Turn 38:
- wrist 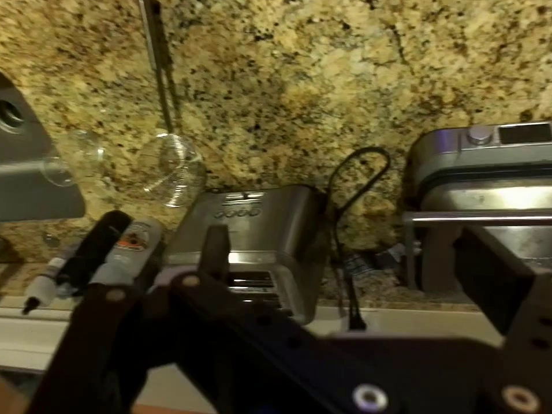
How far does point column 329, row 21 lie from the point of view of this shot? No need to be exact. 61cm
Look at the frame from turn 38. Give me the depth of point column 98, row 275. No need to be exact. 83cm
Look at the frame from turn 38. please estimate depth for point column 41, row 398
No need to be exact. 8cm
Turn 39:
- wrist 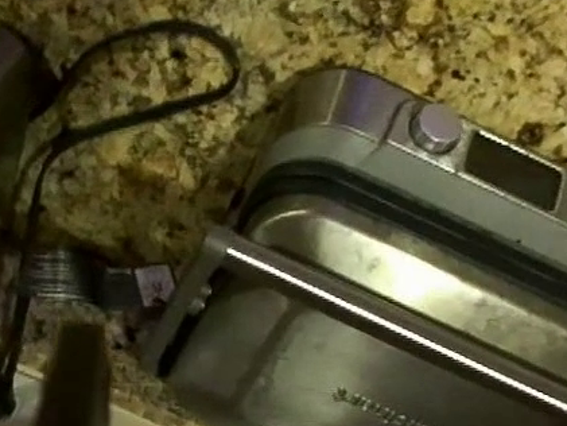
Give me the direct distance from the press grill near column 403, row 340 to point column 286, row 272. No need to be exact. 8cm
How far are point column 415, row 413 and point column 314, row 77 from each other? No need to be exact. 23cm
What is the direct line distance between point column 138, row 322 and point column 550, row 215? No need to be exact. 32cm
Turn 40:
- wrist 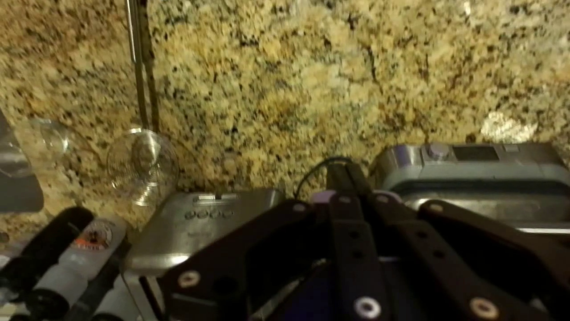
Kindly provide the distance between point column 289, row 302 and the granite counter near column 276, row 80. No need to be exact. 50cm
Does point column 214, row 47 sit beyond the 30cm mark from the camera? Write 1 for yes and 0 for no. 1
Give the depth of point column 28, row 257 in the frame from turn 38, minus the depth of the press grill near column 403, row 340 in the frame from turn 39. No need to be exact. 63cm
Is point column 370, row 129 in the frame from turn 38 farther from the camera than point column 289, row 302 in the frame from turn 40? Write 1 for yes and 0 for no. 1
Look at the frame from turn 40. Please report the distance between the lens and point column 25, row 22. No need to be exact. 55cm
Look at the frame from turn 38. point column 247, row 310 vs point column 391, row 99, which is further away point column 391, row 99
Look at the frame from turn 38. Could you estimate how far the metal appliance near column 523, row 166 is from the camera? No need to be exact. 60cm
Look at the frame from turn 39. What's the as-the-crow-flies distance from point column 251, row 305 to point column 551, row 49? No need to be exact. 25cm
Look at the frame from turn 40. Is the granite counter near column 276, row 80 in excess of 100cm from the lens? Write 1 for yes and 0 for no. 0
